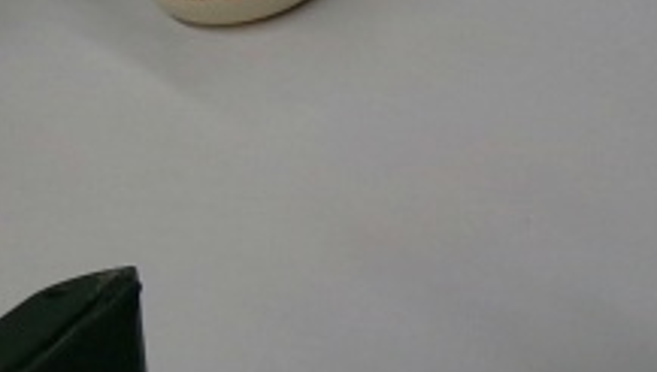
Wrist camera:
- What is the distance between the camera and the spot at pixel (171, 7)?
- 34.1 centimetres
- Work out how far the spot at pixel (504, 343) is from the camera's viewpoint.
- 18.7 centimetres
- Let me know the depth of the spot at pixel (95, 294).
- 8.1 centimetres
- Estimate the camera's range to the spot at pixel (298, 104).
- 28.7 centimetres
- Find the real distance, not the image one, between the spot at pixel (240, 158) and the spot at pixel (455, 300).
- 11.1 centimetres
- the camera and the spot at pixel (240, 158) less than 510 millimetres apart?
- yep
